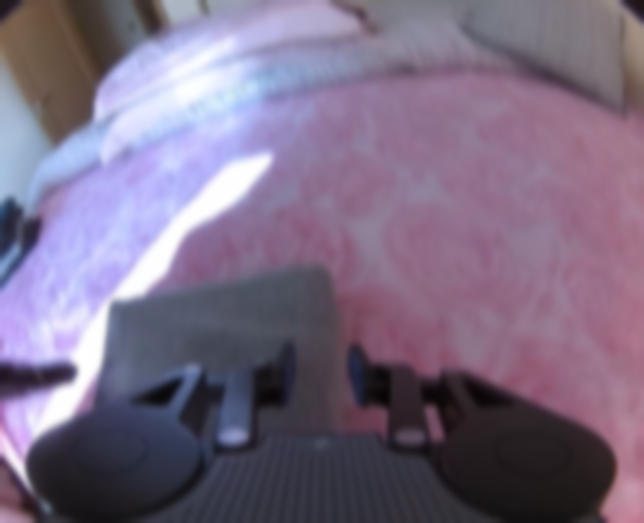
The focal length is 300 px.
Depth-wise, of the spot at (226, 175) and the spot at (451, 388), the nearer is the spot at (451, 388).
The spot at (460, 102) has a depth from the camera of 43.6 cm.
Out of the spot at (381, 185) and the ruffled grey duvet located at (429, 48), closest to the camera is the spot at (381, 185).
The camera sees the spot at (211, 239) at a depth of 35.1 cm.
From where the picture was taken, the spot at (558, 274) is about 20.9 cm away.
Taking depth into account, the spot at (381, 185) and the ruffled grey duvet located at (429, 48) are 46.3 cm apart.
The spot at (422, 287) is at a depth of 23.8 cm.
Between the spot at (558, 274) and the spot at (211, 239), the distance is 38.0 cm.
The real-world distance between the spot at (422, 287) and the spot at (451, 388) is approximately 17.1 cm.
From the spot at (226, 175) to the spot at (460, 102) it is 43.5 cm.
